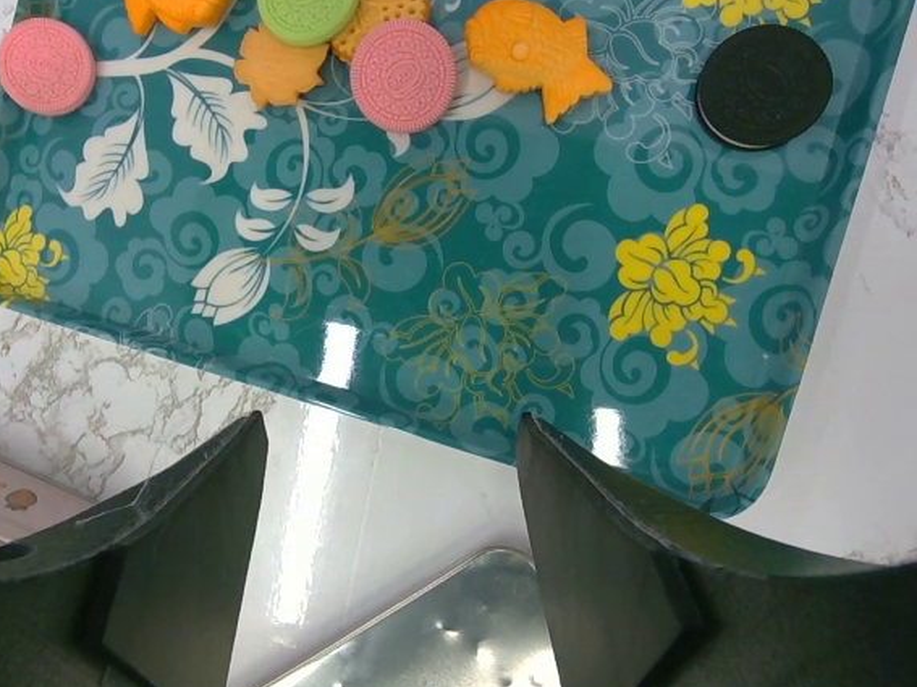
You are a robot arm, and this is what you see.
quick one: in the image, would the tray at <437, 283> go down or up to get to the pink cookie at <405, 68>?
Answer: Up.
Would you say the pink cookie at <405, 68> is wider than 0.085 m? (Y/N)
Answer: N.
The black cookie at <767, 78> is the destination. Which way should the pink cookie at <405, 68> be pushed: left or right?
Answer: Right.
